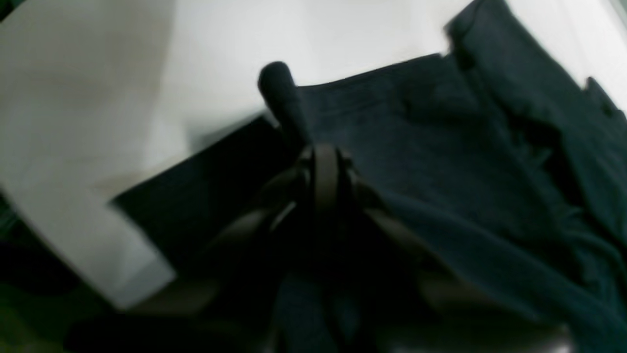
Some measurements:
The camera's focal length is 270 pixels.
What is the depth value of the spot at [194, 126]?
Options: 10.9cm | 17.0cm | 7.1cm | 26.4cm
17.0cm
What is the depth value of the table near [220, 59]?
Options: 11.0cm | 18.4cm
18.4cm
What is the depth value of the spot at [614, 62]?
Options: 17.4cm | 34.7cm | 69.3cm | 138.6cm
34.7cm
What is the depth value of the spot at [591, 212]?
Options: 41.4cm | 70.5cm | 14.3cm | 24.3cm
24.3cm
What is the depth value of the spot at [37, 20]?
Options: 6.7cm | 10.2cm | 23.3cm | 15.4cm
15.4cm
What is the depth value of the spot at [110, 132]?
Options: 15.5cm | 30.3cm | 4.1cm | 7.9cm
15.5cm
